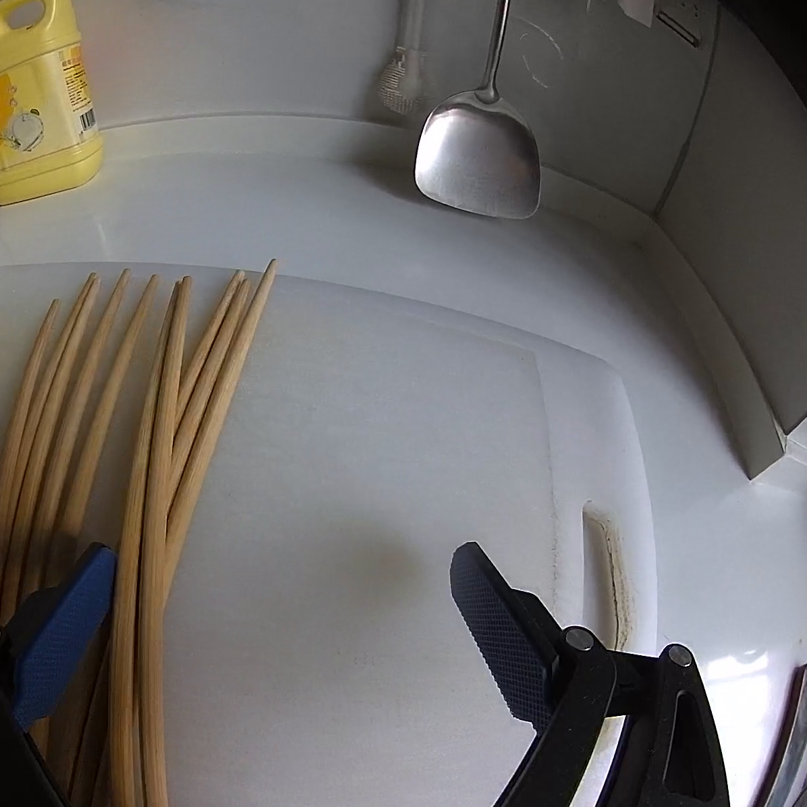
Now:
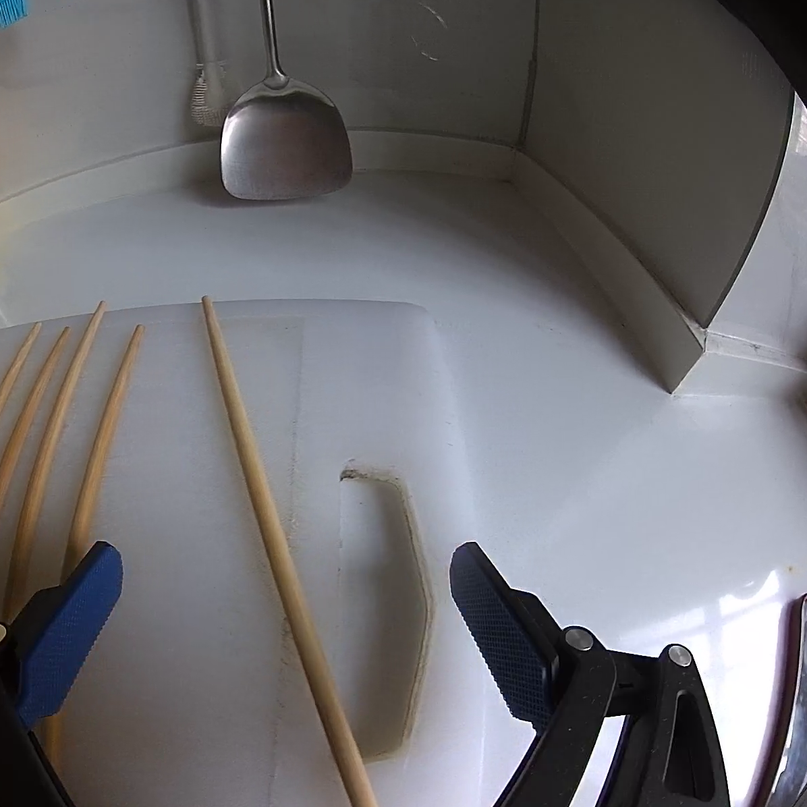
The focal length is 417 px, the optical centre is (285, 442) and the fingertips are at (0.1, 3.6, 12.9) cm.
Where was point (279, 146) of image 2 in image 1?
[477, 159]
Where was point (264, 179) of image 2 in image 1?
[455, 186]
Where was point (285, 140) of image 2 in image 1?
[484, 155]
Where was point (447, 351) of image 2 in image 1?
[631, 412]
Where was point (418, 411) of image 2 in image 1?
[622, 466]
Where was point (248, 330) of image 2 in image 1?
[494, 352]
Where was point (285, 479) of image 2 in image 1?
[547, 510]
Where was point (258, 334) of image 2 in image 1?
[504, 359]
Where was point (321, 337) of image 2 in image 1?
[551, 375]
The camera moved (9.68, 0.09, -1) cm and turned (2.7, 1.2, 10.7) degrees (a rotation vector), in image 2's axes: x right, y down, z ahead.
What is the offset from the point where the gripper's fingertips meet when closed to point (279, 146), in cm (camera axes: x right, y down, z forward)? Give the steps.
In image 1: (477, 159)
Lens distortion: too large to triangulate
Estimated depth ≈ 23.8 cm
Right of the camera ≈ -0.5 cm
Down from the camera ≈ -20.7 cm
Offset = (right, down, depth) - fingertips = (-0.5, -20.7, 23.8) - (0.1, 3.6, 12.9) = (-0.6, -24.3, 10.9) cm
Is that point where the fingertips would close? no
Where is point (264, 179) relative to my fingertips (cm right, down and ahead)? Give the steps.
In image 1: (455, 186)
Lens distortion: too large to triangulate
Estimated depth ≈ 25.7 cm
Right of the camera ≈ -1.6 cm
Down from the camera ≈ -19.0 cm
Offset = (right, down, depth) - fingertips = (-1.6, -19.0, 25.7) - (0.1, 3.6, 12.9) = (-1.7, -22.6, 12.8) cm
Is that point where the fingertips would close? no
